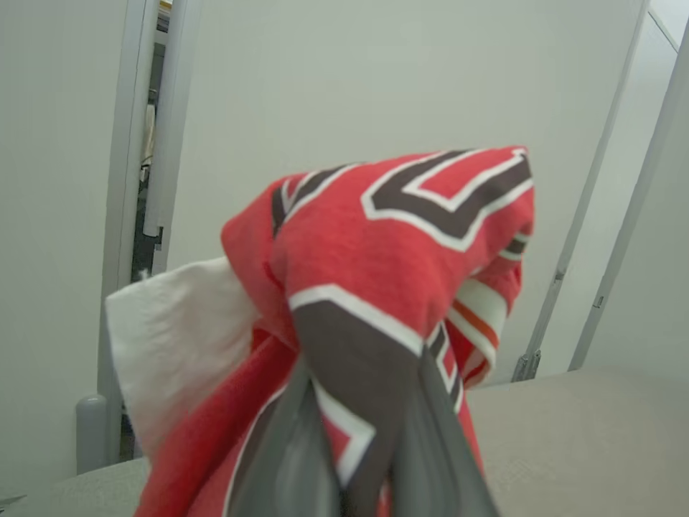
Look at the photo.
Input: I need the depth offset of point (377, 17) relative to point (8, 131), please.
Output: 12.1 cm
Input: How far back from the seat at (629, 438) is point (446, 104) along the optical axis?
Output: 16.2 cm
Input: Identify whichever of point (655, 194) and point (69, 433) lies farther from the camera.
Output: Point (655, 194)
Input: I'm trying to figure out if point (359, 134) or point (648, 283) is closer to the camera. Which?
Output: Point (359, 134)
Input: how far away is point (359, 134) from the seat at (629, 438)
Output: 60.4 cm
